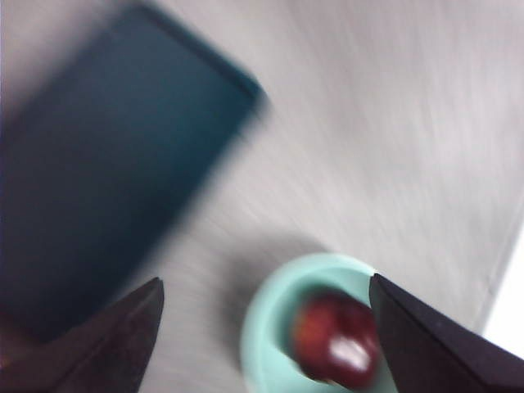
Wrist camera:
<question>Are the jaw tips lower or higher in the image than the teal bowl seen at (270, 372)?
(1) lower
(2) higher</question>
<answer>2</answer>
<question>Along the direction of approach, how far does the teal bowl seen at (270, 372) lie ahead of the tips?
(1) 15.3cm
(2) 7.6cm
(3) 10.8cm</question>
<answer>3</answer>
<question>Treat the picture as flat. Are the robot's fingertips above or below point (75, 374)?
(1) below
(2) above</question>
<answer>2</answer>
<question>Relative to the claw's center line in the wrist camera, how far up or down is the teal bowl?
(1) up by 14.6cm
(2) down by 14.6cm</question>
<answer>2</answer>
